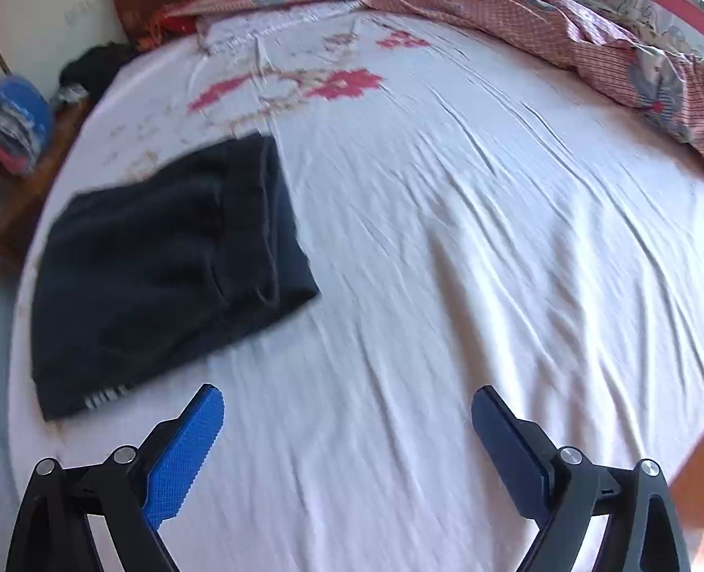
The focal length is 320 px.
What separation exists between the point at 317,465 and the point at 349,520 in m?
0.044

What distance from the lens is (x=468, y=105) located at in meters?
0.355

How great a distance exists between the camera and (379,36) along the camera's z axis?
0.505 metres

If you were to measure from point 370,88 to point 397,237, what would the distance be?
0.267 metres

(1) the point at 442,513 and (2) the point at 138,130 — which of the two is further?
(2) the point at 138,130

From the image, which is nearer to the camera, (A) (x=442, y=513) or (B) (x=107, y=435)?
(A) (x=442, y=513)

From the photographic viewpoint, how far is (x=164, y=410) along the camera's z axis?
0.211 m

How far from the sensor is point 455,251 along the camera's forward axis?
251mm

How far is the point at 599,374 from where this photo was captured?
189 mm

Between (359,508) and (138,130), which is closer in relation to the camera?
(359,508)

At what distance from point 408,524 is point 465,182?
0.291 m

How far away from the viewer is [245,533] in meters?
0.167

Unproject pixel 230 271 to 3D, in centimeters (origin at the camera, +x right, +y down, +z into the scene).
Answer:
(-6.8, -0.9, 17.4)

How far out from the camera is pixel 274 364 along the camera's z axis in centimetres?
22.3

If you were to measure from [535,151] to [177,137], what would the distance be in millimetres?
485

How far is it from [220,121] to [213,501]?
0.457 meters

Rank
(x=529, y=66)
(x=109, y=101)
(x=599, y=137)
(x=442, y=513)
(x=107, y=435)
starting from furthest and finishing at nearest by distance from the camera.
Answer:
(x=109, y=101) → (x=529, y=66) → (x=599, y=137) → (x=107, y=435) → (x=442, y=513)

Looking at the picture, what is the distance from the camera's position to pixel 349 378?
213 mm

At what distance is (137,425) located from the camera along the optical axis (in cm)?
20.6

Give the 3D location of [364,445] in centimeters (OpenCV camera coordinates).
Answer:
(0.8, 10.3, 19.2)

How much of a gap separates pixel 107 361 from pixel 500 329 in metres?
0.282

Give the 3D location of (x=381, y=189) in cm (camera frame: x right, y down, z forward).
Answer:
(2.8, -9.0, 29.1)

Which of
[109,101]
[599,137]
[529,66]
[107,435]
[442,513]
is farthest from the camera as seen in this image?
[109,101]
